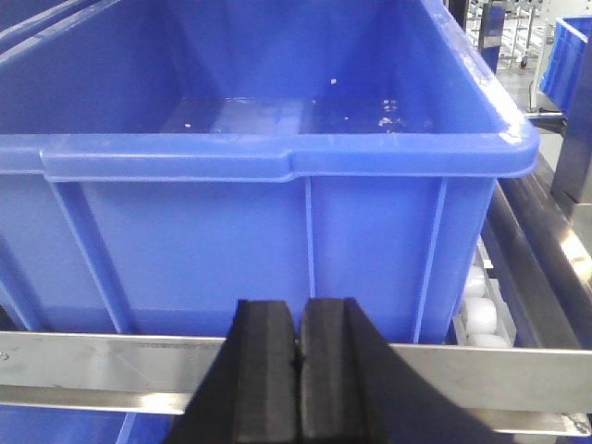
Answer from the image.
How far off is the surface at <223, 98> from whoever took this picture in cm? Answer: Looks like 69.5 centimeters.
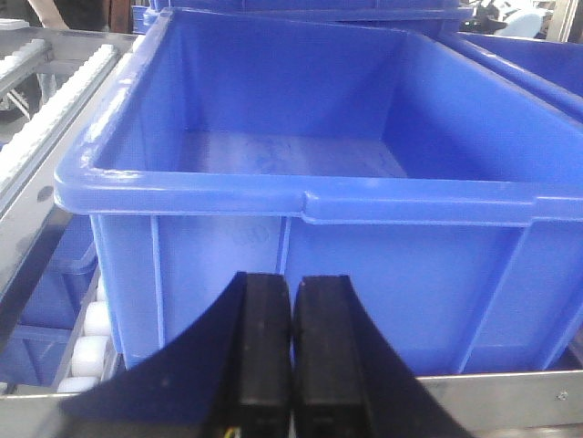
How far off is the surface at <538, 54> from whoever took this picture in cm? Answer: Looks like 72.5 centimeters.
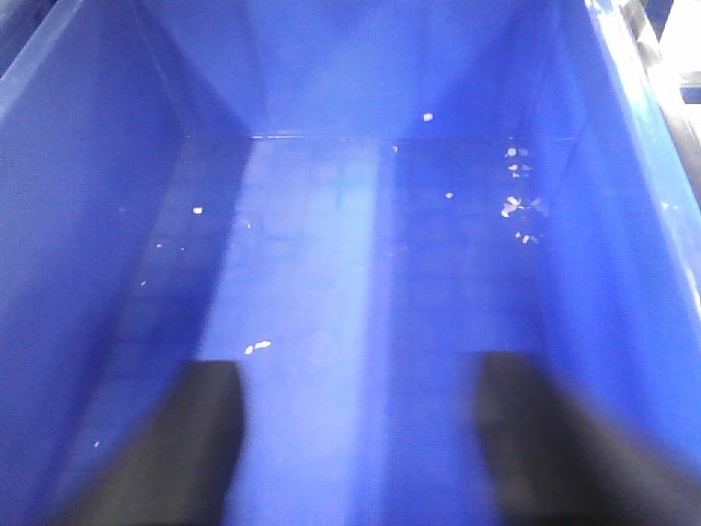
How far off is the surface at <374, 269> from whoever took this picture in cm? Answer: Looks like 42.6 centimeters.
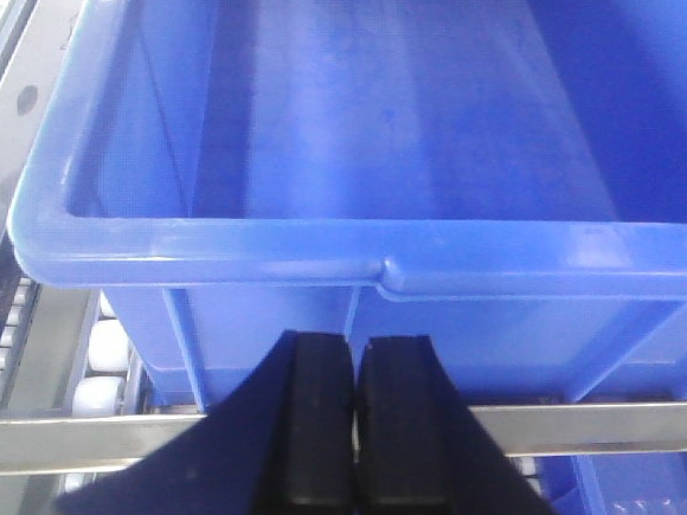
How far off is the surface at <181, 282> from whoever took this picture in cm? Answer: Looks like 18.7 centimeters.
